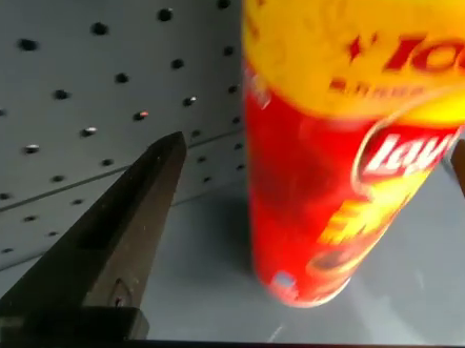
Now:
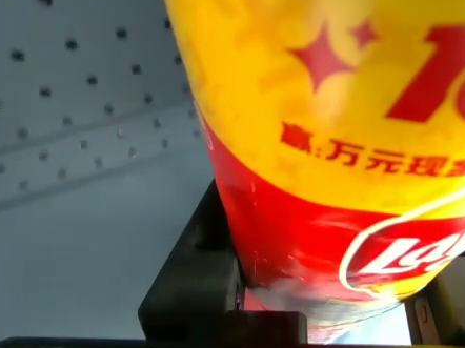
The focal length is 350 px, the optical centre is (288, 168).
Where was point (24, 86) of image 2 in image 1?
[3, 150]
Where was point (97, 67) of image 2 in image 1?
[94, 121]
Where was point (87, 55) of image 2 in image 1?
[83, 108]
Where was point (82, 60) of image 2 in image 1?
[76, 114]
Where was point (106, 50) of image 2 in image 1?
[106, 101]
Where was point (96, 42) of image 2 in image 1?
[93, 93]
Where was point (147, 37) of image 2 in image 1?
[156, 82]
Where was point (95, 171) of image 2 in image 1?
hidden
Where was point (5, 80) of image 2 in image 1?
out of view
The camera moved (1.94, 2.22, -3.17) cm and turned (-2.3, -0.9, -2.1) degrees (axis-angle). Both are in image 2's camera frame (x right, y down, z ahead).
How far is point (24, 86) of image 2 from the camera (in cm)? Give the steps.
Match in image 1: (3, 150)
Lens distortion: small
With the camera's turn undone = (3, 150) rotated by (2.3, 0.9, 2.1) degrees = (12, 126)
Shift in y = 126 - 86 = 40 px
Pixels from centre = 126 - 168 = -42 px
Depth = (focal length * move down - pixels from centre * move ahead) / shift = (350 * 2.22 - (-42) * (-3.17)) / 40 = (777 - 133.14) / 40 = 643.86 / 40 = 16.1 cm
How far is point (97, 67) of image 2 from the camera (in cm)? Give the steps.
Match in image 1: (94, 121)
Lens distortion: small
With the camera's turn undone = (94, 121) rotated by (2.3, 0.9, 2.1) degrees = (102, 100)
Shift in y = 100 - 67 = 33 px
Pixels from centre = 100 - 168 = -68 px
Depth = (focal length * move down - pixels from centre * move ahead) / shift = (350 * 2.22 - (-68) * (-3.17)) / 33 = (777 - 215.56) / 33 = 561.44 / 33 = 17.0 cm
